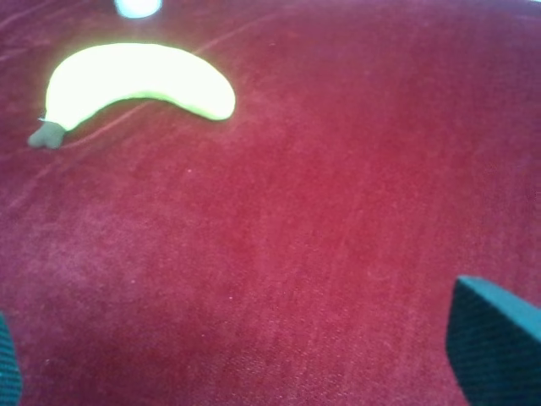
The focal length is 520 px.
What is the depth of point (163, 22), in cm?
56.0
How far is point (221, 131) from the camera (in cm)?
47.2
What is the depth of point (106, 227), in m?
0.420
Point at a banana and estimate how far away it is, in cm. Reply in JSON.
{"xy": [136, 83], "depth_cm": 48.2}
